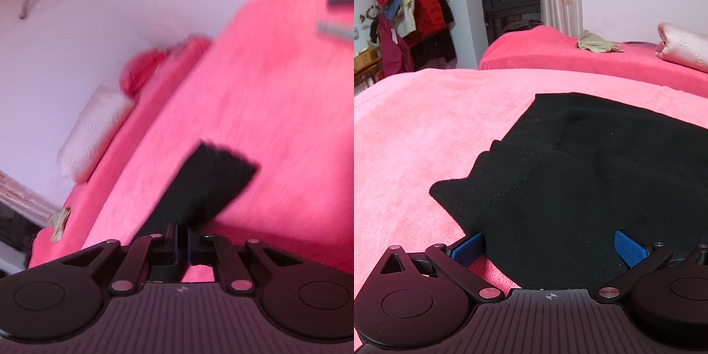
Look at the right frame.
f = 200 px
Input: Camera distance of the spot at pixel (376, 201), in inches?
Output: ~7.9in
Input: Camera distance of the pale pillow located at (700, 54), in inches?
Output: ~21.5in
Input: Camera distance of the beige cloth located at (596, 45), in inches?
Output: ~32.3in
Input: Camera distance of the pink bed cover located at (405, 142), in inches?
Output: ~11.6in
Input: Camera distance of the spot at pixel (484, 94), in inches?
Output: ~15.2in
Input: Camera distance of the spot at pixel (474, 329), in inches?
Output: ~1.7in
